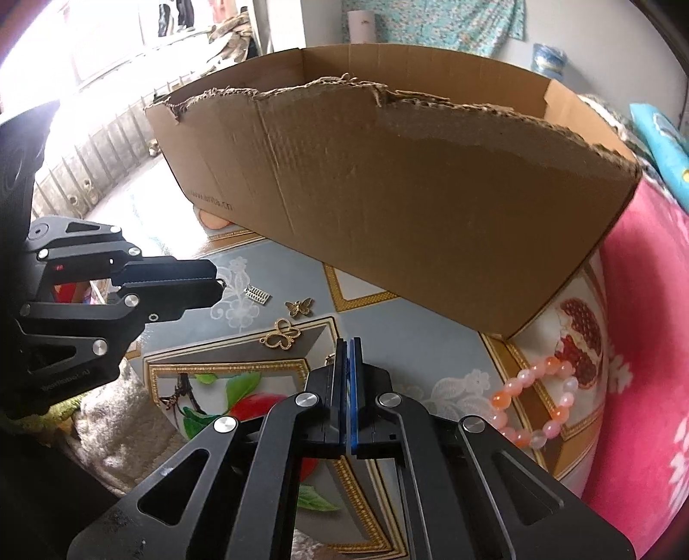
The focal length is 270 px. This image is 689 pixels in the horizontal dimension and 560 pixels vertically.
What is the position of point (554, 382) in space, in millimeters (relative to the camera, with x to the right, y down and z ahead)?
(126, 62, 118)

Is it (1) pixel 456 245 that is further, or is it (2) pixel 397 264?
(2) pixel 397 264

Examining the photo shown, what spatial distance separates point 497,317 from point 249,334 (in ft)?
0.45

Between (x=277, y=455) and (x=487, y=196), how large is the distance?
96 millimetres

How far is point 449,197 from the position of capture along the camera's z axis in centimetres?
8.4

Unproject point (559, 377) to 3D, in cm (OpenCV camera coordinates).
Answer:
(13.0, 5.9, 11.8)

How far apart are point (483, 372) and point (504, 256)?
75 mm

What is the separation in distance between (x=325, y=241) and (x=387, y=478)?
0.13 metres

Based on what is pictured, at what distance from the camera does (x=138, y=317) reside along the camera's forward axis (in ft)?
0.24

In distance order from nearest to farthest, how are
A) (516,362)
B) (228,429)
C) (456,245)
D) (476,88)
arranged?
(228,429) → (456,245) → (516,362) → (476,88)

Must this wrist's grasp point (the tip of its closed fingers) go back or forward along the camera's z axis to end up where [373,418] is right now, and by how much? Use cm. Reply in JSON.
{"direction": "back", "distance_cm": 5.5}

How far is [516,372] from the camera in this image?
0.417ft

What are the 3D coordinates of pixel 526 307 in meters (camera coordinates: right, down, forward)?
(0.081, 0.012, 0.103)

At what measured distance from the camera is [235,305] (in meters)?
0.15

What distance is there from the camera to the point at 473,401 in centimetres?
12.2

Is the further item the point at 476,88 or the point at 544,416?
the point at 476,88

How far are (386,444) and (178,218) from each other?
0.26 m

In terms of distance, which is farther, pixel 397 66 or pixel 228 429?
pixel 397 66

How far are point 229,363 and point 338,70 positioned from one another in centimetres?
31.7

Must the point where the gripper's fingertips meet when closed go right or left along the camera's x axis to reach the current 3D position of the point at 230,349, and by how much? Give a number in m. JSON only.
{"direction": "left", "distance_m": 0.070}

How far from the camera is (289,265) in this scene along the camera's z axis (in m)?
0.17

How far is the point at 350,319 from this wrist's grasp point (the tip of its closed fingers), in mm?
27

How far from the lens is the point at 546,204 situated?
6.3 centimetres

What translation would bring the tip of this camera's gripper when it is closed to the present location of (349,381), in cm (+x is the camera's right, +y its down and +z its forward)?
(-0.2, 0.0, -3.6)

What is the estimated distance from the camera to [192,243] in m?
0.19

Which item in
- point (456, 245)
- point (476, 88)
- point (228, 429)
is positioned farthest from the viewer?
point (476, 88)

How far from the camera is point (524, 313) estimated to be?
106 mm
